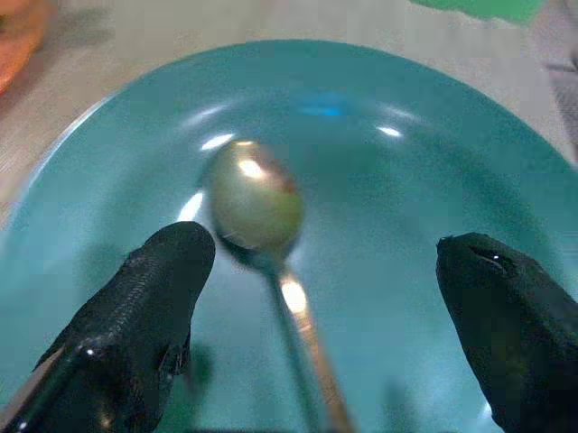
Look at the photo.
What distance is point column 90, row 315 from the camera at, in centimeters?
approx. 6.3 cm
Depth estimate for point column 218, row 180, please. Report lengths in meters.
approx. 0.152 m
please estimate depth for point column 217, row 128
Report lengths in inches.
approx. 6.6 in
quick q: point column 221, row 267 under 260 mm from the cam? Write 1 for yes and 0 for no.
1
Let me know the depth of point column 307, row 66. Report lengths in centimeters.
approx. 18.0 cm
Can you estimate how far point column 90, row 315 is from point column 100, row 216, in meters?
approx. 0.084 m
